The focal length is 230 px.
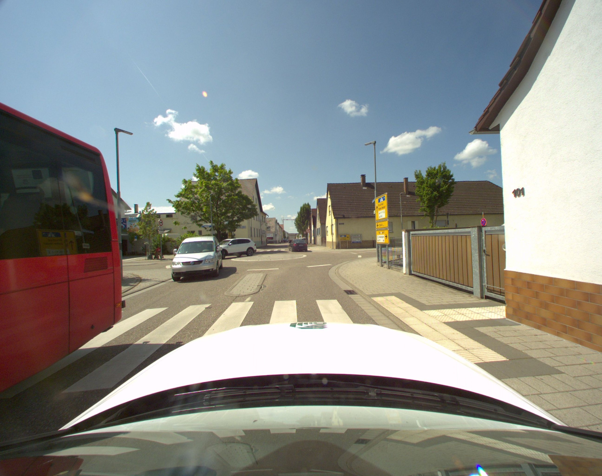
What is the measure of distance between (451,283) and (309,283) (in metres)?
4.08

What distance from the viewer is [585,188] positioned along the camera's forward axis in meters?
2.82

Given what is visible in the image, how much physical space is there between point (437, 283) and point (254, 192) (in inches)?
1677

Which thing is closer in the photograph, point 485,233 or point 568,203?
point 568,203

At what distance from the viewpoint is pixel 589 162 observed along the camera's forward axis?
9.08 feet

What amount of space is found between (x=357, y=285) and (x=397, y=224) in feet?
77.3

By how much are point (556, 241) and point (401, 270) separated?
5.98 m

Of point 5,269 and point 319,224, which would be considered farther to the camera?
point 319,224

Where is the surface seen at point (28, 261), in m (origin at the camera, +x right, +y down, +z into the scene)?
(-2.71, 0.24, 2.21)

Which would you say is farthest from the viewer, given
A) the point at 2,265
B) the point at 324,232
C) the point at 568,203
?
the point at 324,232

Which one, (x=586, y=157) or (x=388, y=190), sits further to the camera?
(x=388, y=190)

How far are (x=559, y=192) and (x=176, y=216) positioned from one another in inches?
1782

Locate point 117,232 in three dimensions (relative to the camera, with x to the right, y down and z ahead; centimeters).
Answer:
(-283, -6, 340)

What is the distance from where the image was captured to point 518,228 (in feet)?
12.0

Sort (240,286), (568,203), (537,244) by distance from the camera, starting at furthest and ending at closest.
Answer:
(240,286) → (537,244) → (568,203)

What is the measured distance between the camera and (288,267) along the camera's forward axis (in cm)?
1147

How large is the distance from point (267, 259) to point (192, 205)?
47.6ft

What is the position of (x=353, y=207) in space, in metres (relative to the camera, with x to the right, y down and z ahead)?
(6.19, -3.68, 28.74)

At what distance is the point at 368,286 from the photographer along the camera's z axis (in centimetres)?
669

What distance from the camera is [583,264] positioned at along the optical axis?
112 inches

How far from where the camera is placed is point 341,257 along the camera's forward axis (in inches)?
638

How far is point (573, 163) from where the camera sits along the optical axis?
291 cm

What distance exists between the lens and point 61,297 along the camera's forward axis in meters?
2.49
